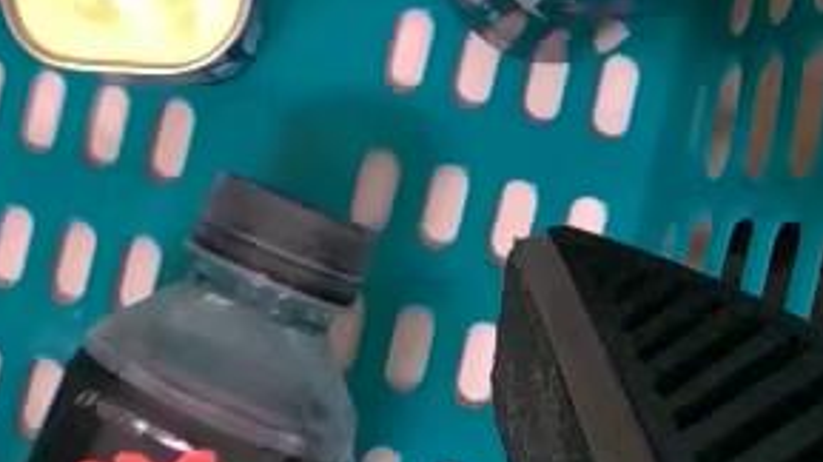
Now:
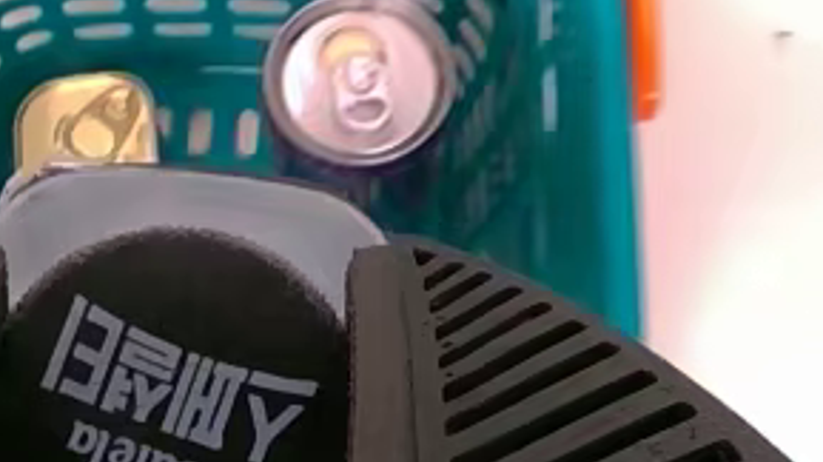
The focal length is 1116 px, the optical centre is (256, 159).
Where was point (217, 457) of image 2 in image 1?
moved
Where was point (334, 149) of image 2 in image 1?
out of view
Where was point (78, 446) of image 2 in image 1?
moved
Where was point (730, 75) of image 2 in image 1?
out of view
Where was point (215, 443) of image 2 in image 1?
moved
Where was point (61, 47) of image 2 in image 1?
out of view
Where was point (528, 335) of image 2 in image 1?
on the gripper
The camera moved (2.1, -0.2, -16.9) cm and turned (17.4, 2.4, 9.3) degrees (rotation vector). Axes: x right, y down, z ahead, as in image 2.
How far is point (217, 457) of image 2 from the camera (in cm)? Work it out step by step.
In image 1: it moved, so can't triangulate
Depth by eye ~ 11.0 cm
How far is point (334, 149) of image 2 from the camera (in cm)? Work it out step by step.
In image 1: out of view, so can't triangulate
Depth by eye ~ 31.6 cm
